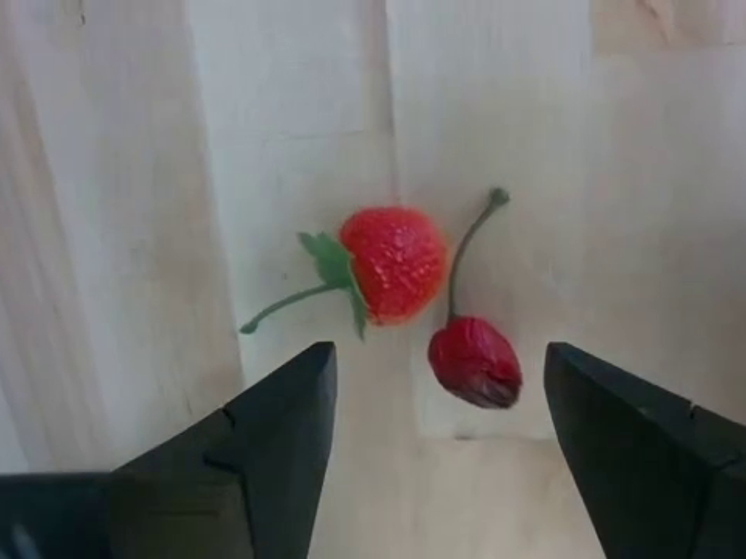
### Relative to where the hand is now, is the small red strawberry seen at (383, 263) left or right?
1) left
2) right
1) left

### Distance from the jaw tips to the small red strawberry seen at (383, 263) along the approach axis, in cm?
0.8cm

